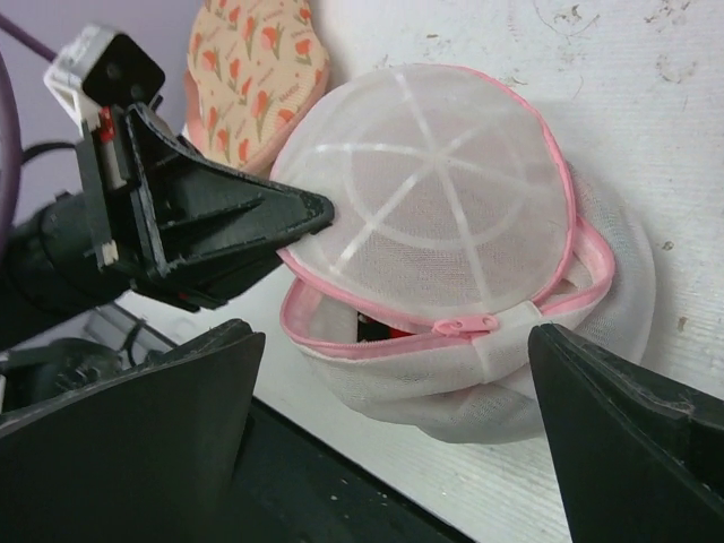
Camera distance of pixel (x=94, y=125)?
Roughly 25.3 centimetres.
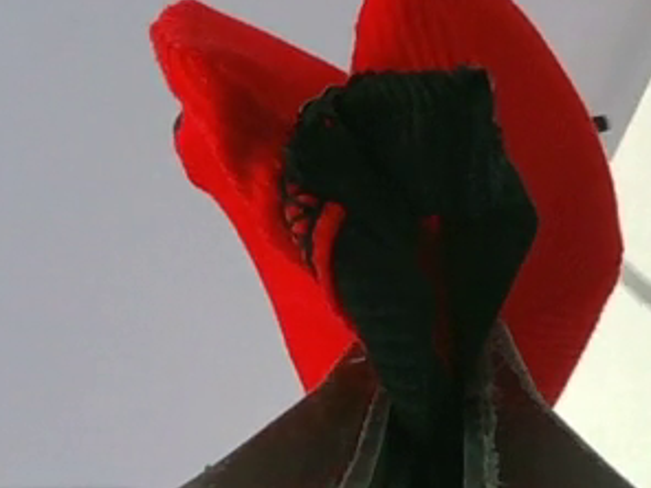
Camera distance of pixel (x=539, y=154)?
Roughly 15.3 centimetres.
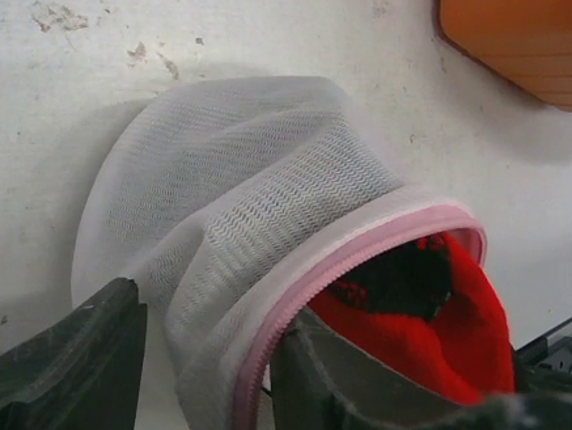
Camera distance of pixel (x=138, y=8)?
Roughly 22.6 centimetres.
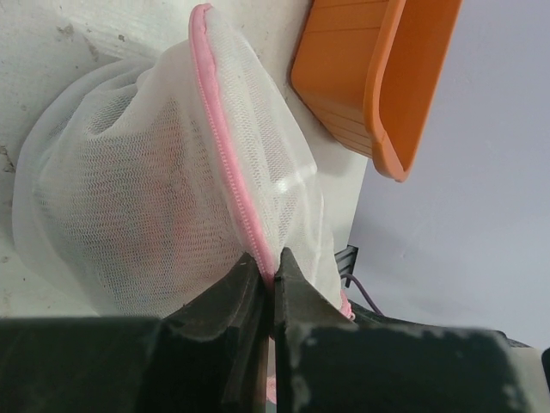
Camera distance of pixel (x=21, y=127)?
Roughly 18.6 centimetres.
